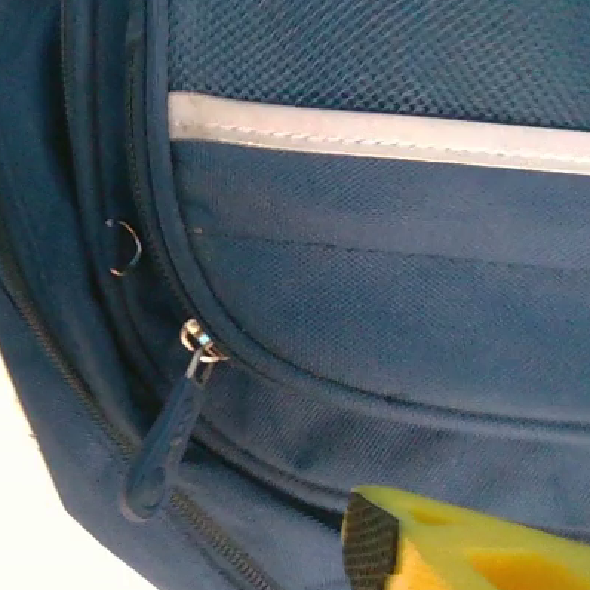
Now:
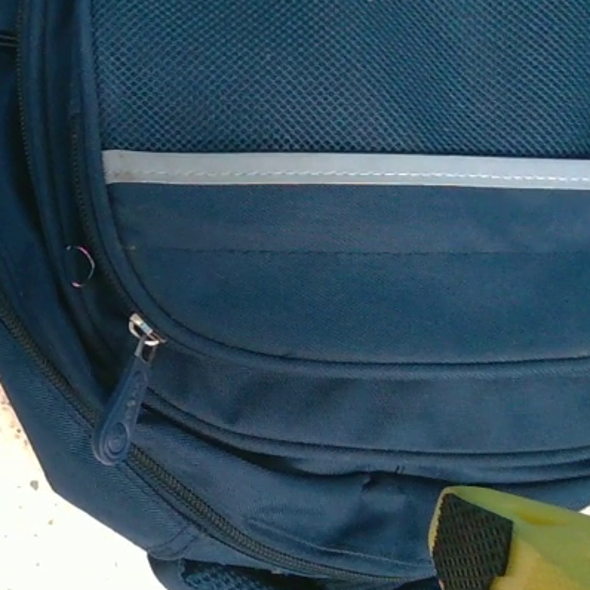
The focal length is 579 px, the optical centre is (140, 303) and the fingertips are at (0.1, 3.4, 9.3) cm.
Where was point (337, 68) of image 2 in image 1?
[498, 6]
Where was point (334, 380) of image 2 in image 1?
[442, 430]
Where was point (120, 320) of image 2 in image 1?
[169, 325]
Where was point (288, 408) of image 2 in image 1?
[374, 457]
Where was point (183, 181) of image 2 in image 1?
[274, 144]
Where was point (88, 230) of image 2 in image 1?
[138, 201]
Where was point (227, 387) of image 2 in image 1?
[297, 422]
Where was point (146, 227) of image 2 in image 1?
[218, 203]
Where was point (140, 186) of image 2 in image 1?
[215, 145]
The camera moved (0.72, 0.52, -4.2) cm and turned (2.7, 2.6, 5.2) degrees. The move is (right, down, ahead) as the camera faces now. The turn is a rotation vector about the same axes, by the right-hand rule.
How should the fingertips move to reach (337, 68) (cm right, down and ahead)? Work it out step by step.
In image 1: (498, 6)
Lens distortion: small
With the camera's turn undone = (498, 6) rotated by (-2.7, -2.6, -5.2) degrees = (429, 18)
Parallax in x = 429 - 337 = 92 px
Pixels from centre = 429 - 140 = 289 px
Depth = (focal length · move right - pixels from centre · move ahead) / parallax = (579 · 0.72 - 289 · (-4.2)) / 92 = (416.88 - (-1213.8)) / 92 = 1630.68 / 92 = 17.7 cm
Right of the camera = (x - centre x) · depth / focal length = (337 - 140) · 17.7 / 579 = 6.0 cm
Down from the camera = (y - centre y) · depth / focal length = (68 - 303) · 17.7 / 579 = -7.2 cm
Offset = (right, down, depth) - fingertips = (6.0, -7.2, 17.7) - (0.1, 3.4, 9.3) = (5.9, -10.6, 8.4) cm
Between the fingers? no
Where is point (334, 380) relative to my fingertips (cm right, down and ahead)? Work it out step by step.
In image 1: (442, 430)
Lens distortion: small
With the camera's turn undone = (442, 430) rotated by (-2.7, -2.6, -5.2) degrees = (423, 429)
Parallax in x = 423 - 334 = 89 px
Pixels from centre = 423 - 140 = 283 px
Depth = (focal length · move right - pixels from centre · move ahead) / parallax = (579 · 0.72 - 283 · (-4.2)) / 89 = (416.88 - (-1188.6)) / 89 = 1605.48 / 89 = 18.0 cm
Right of the camera = (x - centre x) · depth / focal length = (334 - 140) · 18.0 / 579 = 6.0 cm
Down from the camera = (y - centre y) · depth / focal length = (380 - 303) · 18.0 / 579 = 2.4 cm
Offset = (right, down, depth) - fingertips = (6.0, 2.4, 18.0) - (0.1, 3.4, 9.3) = (5.9, -1.0, 8.7) cm
Between the fingers? no
